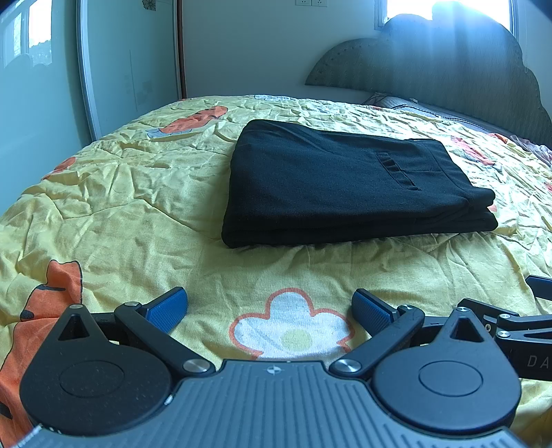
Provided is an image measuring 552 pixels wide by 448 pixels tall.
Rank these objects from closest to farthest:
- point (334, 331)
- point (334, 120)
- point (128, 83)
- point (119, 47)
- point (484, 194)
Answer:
1. point (334, 331)
2. point (484, 194)
3. point (334, 120)
4. point (119, 47)
5. point (128, 83)

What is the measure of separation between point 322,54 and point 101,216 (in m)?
1.438

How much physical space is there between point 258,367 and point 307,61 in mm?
1530

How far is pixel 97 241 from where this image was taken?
0.180m

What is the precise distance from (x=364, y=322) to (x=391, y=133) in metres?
0.426

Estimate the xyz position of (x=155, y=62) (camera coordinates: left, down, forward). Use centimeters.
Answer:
(61.9, -87.4, 102.7)

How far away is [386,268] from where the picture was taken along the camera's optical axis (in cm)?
16.7

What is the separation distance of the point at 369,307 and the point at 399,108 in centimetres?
115.0

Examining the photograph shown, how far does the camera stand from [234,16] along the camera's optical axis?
1.082m

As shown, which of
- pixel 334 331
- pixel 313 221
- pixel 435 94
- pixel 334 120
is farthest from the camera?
pixel 435 94

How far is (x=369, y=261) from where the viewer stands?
0.568 feet

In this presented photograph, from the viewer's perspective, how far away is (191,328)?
132mm

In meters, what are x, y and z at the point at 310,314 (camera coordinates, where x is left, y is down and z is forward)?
(-0.021, 0.048, 0.141)

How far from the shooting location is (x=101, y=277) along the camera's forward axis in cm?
15.0

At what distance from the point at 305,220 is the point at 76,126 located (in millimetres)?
952

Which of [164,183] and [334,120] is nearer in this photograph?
[164,183]

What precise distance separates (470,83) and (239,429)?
72.53 inches

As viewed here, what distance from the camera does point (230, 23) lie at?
111.4 cm

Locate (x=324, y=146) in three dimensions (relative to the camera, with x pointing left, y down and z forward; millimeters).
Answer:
(-59, -98, 286)

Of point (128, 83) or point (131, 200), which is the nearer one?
point (131, 200)

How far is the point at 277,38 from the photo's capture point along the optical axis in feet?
3.772

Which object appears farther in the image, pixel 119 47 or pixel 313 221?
pixel 119 47

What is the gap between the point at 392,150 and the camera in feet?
0.924
